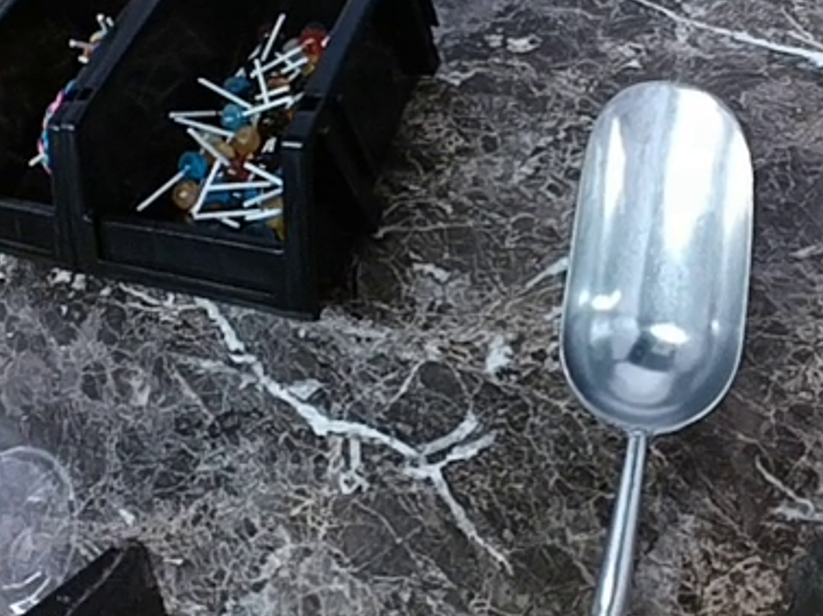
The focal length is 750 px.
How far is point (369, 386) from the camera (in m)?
0.272
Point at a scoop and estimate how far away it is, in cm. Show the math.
Pixel: (660, 249)
Edge pixels: (561, 351), (736, 370)
Size in pixels = √((736 − 561)² + (370 − 351)²) = 176 px
Physical size ≈ 5.5 cm
Distance = focal length × physical size ÷ size in pixels = 750 × 5.5 ÷ 176 = 23.4 cm
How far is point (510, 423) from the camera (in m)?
0.254
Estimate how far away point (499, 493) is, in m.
0.241
